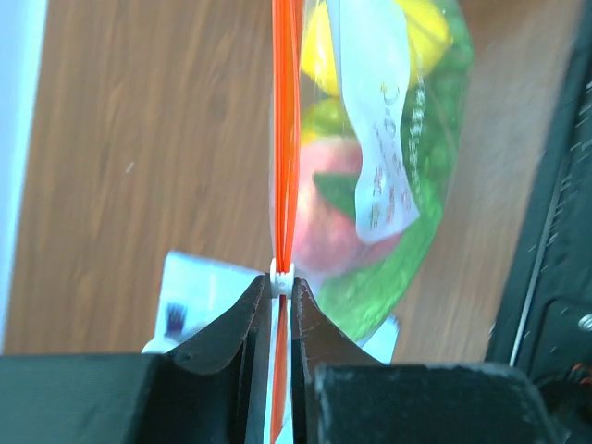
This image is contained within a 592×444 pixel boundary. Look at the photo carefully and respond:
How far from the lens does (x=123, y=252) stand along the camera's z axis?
51.5cm

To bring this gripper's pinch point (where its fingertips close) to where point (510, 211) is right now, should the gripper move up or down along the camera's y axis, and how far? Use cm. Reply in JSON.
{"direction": "up", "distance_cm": 3.8}

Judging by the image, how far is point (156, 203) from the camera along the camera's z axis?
49.4cm

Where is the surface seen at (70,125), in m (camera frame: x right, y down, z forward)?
(-0.348, -0.150, 0.536)

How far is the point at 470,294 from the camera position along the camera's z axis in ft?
1.239

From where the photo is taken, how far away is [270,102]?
0.437m

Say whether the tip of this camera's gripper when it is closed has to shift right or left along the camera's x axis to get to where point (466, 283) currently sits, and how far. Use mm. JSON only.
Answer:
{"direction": "right", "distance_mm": 182}

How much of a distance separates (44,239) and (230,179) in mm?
340

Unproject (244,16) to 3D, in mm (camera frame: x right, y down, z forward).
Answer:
(-71, -260, 444)

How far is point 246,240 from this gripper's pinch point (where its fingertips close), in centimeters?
31.2

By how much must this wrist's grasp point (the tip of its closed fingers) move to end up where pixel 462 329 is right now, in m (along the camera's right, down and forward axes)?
(0.179, 0.087, 0.233)

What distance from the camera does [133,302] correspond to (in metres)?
0.512

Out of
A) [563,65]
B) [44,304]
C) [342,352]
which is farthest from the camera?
[44,304]

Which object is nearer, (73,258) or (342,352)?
(342,352)

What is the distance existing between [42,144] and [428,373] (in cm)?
68.3

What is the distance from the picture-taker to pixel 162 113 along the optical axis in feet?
1.595

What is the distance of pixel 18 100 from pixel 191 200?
0.339 meters

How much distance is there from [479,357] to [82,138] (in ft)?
1.966

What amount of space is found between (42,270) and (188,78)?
1.264 ft

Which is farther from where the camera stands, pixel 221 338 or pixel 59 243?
pixel 59 243

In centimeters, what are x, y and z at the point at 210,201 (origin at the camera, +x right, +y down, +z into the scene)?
(-11.9, -3.1, 46.8)

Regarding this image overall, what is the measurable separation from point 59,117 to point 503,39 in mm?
601

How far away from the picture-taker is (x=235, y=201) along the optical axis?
1.500 feet

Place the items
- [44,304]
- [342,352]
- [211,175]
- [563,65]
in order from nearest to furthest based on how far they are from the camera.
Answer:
[342,352]
[563,65]
[211,175]
[44,304]

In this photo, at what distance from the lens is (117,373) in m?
0.039

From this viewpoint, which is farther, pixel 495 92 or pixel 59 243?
pixel 59 243

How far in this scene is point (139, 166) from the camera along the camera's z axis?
0.501 m
